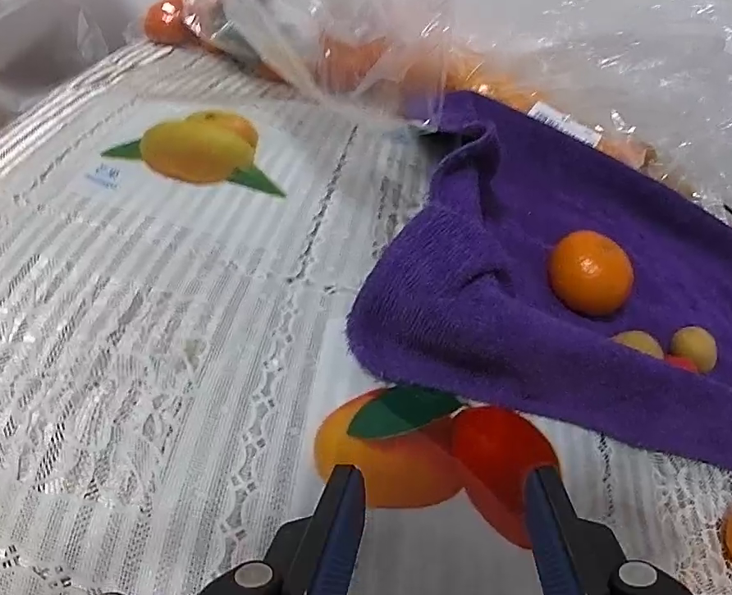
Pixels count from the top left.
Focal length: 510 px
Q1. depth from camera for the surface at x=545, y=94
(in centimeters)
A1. Maybe 36.4 centimeters.

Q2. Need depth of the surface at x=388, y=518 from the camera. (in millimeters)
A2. Estimated at 127 millimeters.

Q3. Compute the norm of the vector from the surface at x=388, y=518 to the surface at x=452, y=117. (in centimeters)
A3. Around 19.5 centimeters.

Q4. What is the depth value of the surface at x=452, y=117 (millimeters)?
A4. Looks like 243 millimeters.

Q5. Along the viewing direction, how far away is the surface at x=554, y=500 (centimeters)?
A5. I'd say 9.2 centimeters.

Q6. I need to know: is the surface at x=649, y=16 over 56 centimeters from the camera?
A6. no

